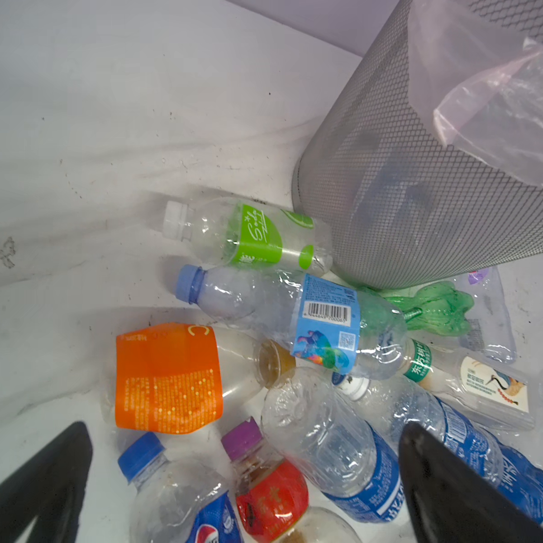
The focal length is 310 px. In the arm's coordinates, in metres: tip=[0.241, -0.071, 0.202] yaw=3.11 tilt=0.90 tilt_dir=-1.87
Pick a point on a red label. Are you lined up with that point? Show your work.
Red label: pixel (275, 504)
Going straight down, the gripper lands at: (181, 421)
Gap right in the image ≈ 0.072 m
Gap up in the image ≈ -0.053 m
Image right, in the arm's axes = (cos(yaw), sin(yaw)) = (cos(3.11), sin(3.11)) = (-1.000, 0.032)
Image up, in the arm's axes = (-sin(yaw), cos(yaw)) = (-0.032, -1.000)
Move = gap right × image right + gap up × image up = 0.072 × (-1.000, 0.032) + (-0.053) × (-0.032, -1.000) = (-0.070, 0.055) m
New position = tip + move = (0.241, -0.071) + (-0.070, 0.055) = (0.171, -0.016) m
Length of the move = √((-0.070)² + 0.055²) = 0.089 m
Lined up (within 0.02 m)? 0.089 ≥ 0.02, so no
